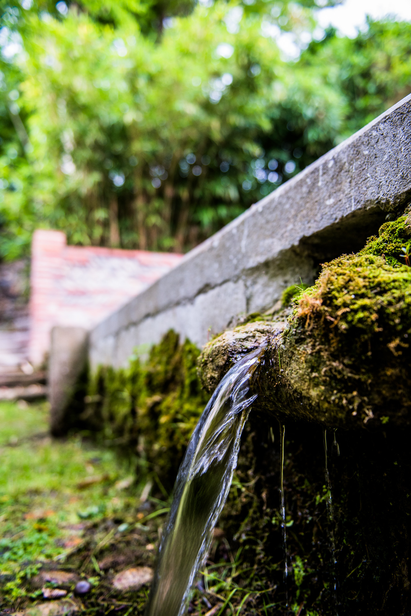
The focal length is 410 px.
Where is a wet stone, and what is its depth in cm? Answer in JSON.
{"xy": [133, 578], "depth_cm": 98.5}
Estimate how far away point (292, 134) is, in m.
4.151
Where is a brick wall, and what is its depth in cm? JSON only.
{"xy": [84, 283], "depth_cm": 328.6}
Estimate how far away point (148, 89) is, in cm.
357.6
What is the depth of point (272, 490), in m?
0.917
